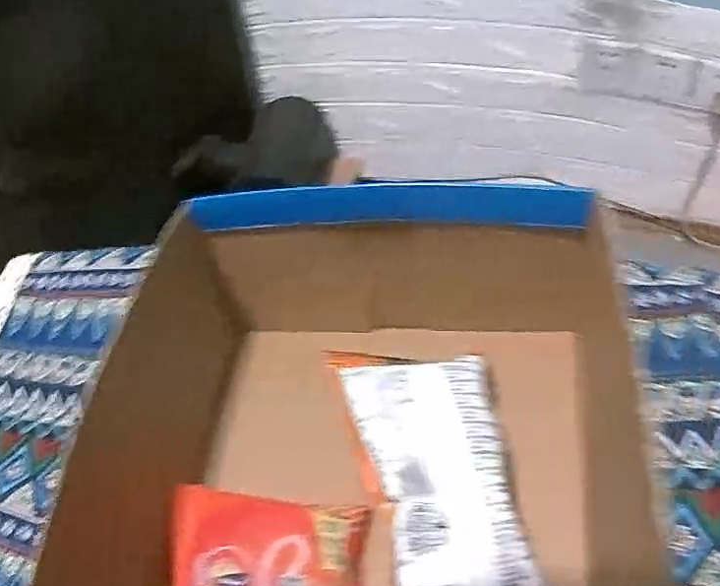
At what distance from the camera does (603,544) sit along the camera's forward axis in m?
0.233

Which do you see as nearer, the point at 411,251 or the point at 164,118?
the point at 411,251

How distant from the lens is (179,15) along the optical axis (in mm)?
738

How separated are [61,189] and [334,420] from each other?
0.477 metres

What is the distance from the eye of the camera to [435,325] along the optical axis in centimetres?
37.7

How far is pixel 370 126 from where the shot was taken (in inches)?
39.06

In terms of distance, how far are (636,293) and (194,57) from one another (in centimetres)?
69.0

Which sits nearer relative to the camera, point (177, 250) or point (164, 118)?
point (177, 250)

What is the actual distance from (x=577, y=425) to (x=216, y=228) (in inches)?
9.22

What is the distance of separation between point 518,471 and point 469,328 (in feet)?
0.334

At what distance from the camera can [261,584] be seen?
0.254 metres

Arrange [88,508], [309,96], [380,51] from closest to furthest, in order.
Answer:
[88,508]
[380,51]
[309,96]

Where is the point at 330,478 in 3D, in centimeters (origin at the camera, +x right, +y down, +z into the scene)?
(-1.8, 10.1, 32.2)

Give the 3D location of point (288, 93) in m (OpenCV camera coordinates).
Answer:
(-0.127, -0.340, 0.980)

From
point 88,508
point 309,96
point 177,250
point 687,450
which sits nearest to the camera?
point 88,508

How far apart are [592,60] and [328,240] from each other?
0.647 metres

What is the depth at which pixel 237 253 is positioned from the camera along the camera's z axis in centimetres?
35.9

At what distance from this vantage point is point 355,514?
0.942ft

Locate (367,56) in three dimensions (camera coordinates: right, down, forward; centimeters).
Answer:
(-0.1, -37.2, 89.8)

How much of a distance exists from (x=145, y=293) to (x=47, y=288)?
0.791 ft

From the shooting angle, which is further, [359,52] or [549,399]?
[359,52]

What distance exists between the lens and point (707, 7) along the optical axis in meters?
0.668

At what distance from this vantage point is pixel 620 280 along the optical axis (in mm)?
240
